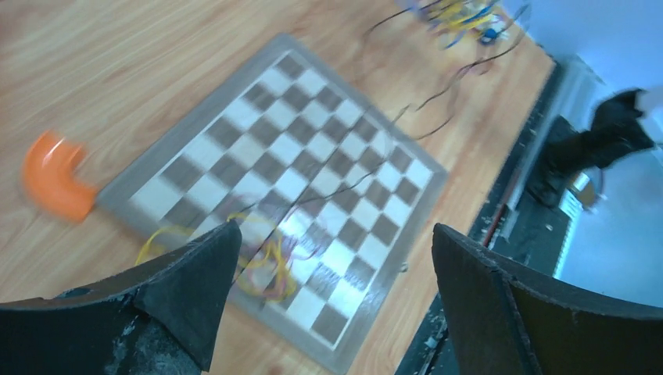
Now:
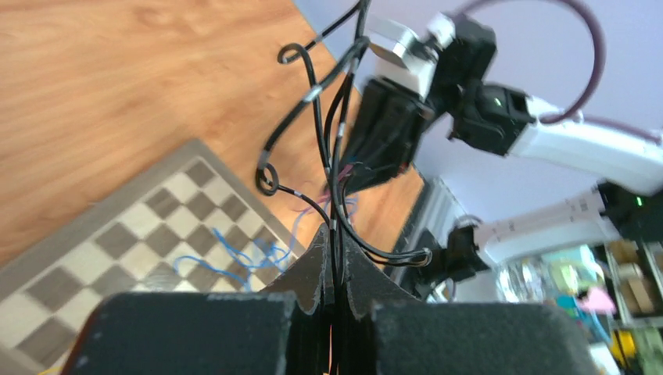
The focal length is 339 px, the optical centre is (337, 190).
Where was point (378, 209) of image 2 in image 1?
[495, 97]
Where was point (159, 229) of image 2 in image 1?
[261, 121]
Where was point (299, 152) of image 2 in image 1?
[396, 39]
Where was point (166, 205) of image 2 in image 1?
[262, 99]
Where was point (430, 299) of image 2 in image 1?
[567, 196]
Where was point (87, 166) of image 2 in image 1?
[193, 71]
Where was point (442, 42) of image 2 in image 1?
out of view
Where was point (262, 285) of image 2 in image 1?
[366, 171]
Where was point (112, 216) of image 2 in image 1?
[219, 111]
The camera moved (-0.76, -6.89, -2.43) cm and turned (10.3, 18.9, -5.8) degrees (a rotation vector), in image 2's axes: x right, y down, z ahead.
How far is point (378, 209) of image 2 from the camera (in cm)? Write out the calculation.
In image 1: (495, 97)
Lens distortion: small
Corrected for the turn = (495, 97) rotated by (-10.3, -18.9, 5.8) degrees = (375, 175)
Shift in y = 175 - 209 = -34 px
Pixels from centre = 175 - 190 = -15 px
Depth = (focal length · move down - pixels from centre · move ahead) / shift = (339 · (-6.89) - (-15) · (-2.43)) / (-34) = (-2335.71 - 36.45) / (-34) = -2372.16 / (-34) = 69.8 cm
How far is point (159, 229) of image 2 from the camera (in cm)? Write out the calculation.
In image 1: (261, 121)
Lens distortion: small
Corrected for the turn = (261, 121) rotated by (-10.3, -18.9, 5.8) degrees = (138, 164)
Shift in y = 164 - 229 = -65 px
Pixels from centre = 164 - 190 = -26 px
Depth = (focal length · move down - pixels from centre · move ahead) / shift = (339 · (-6.89) - (-26) · (-2.43)) / (-65) = (-2335.71 - 63.18) / (-65) = -2398.89 / (-65) = 36.9 cm
